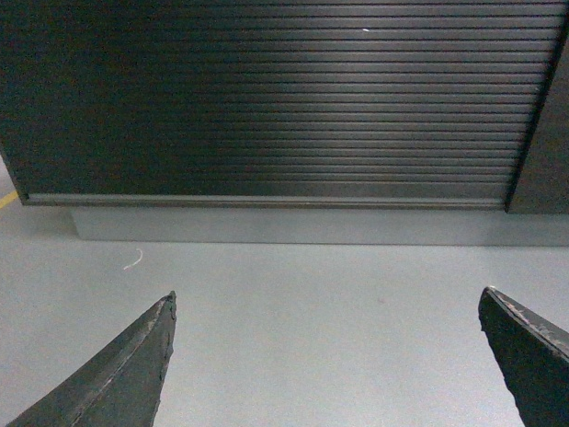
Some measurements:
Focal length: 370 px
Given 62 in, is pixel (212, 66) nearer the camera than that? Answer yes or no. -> yes
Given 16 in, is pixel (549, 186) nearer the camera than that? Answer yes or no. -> no
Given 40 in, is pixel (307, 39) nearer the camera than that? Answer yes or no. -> yes
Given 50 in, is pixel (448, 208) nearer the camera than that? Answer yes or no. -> yes
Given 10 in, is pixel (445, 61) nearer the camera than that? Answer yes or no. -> no
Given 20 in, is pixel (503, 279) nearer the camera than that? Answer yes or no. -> no
